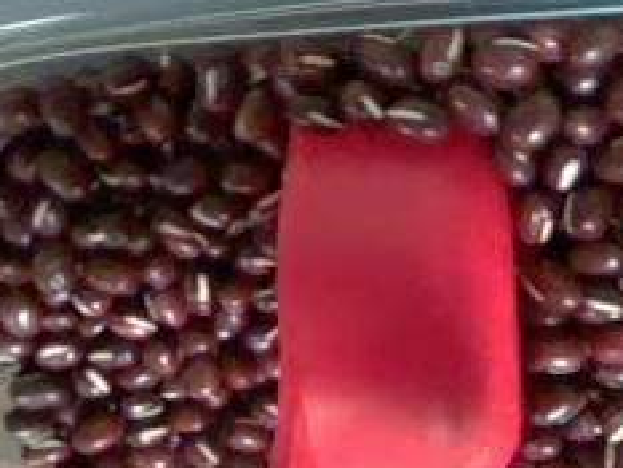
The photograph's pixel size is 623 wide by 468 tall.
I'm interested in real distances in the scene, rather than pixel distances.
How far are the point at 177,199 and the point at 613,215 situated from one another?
0.188ft

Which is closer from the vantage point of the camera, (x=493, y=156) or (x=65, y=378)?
(x=493, y=156)

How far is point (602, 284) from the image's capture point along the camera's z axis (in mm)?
109

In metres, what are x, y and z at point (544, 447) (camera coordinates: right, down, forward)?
(0.032, 0.029, 0.115)

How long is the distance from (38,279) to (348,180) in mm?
47

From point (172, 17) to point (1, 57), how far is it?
0.074ft

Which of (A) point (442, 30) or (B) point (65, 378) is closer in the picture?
(A) point (442, 30)

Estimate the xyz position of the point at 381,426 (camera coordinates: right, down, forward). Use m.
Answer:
(0.009, 0.023, 0.103)

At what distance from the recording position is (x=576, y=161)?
0.343ft

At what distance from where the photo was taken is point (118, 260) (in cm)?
12.1

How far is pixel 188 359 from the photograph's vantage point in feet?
0.404

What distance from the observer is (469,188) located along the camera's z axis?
0.345 ft

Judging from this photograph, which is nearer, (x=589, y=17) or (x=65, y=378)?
(x=589, y=17)

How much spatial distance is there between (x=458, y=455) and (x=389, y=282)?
0.076 ft

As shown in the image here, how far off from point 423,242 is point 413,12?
2.7 cm

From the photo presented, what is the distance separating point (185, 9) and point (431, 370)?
0.050 m

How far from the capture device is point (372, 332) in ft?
0.337

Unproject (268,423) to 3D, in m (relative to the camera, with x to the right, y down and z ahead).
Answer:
(-0.006, 0.026, 0.121)

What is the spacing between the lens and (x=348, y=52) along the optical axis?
10.8 cm

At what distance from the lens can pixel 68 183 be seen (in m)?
0.119

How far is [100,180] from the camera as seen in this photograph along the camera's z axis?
12.1cm
